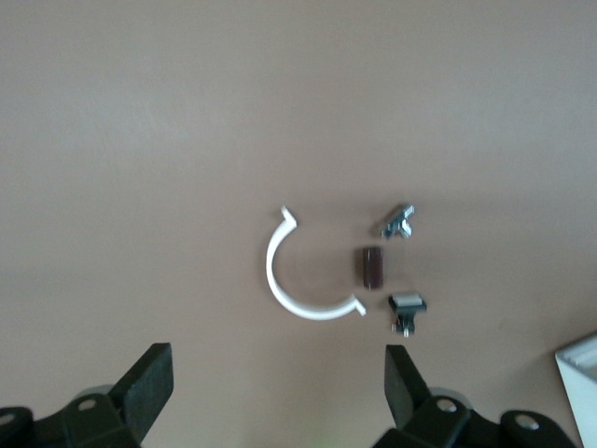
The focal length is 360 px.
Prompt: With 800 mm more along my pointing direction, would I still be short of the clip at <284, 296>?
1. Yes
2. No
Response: 2. No

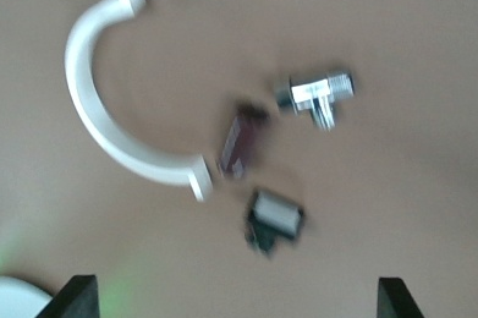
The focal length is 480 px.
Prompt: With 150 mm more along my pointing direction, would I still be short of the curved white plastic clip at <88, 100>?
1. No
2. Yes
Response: 2. Yes

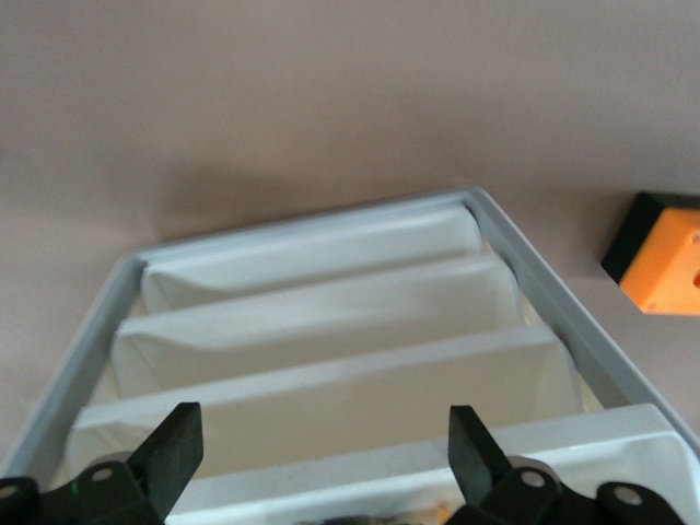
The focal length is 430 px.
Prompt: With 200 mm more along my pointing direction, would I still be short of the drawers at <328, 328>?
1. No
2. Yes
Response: 1. No

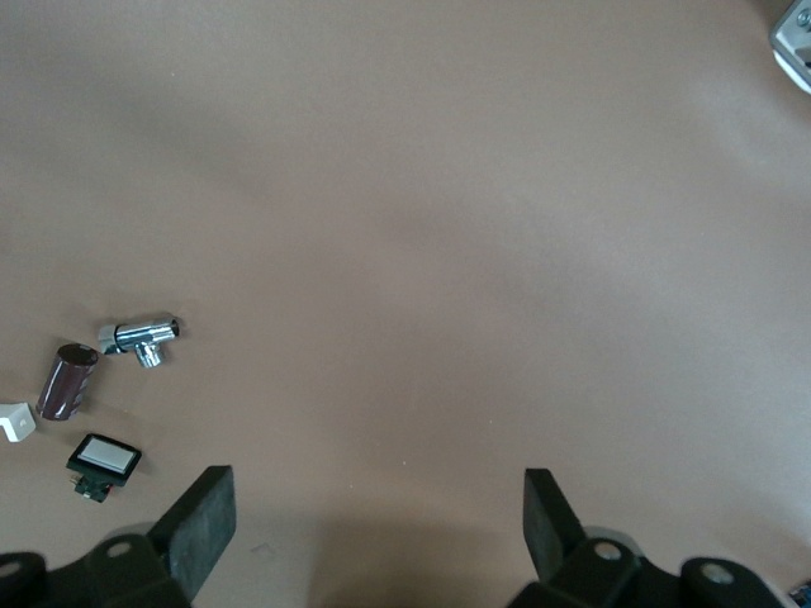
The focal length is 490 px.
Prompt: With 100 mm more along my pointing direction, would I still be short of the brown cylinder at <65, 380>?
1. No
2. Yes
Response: 2. Yes

